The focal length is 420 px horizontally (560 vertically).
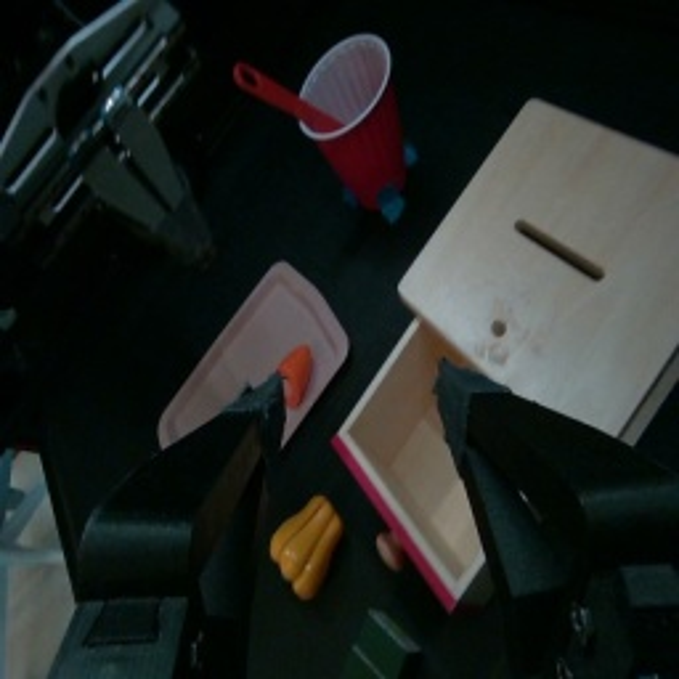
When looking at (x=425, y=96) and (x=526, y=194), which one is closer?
(x=526, y=194)

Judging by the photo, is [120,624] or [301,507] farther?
[301,507]

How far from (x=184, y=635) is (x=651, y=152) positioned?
31.5 cm

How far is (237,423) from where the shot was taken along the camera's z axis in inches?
4.21

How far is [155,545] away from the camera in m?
0.070

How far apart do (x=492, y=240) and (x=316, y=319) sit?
0.241 metres

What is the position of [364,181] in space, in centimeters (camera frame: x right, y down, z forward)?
(2.5, -12.8, 45.6)

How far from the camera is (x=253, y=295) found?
531 millimetres

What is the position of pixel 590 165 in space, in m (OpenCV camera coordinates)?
(0.164, -0.085, 0.273)

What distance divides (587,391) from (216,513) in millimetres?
219

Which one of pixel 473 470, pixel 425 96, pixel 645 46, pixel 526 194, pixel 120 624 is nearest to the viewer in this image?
pixel 120 624

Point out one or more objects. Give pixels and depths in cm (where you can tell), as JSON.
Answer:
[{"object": "box", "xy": [531, 293], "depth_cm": 26.2}, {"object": "board", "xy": [226, 359], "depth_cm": 52.9}, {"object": "cup", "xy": [354, 112]}, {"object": "pepper", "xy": [306, 539], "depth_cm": 35.2}]

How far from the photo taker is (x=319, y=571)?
0.347m

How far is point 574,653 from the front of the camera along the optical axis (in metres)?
0.077

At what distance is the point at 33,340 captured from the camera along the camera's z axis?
28.35 inches

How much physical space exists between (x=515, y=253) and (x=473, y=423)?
18.7 cm

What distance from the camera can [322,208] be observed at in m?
0.551

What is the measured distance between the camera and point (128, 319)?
0.663 meters
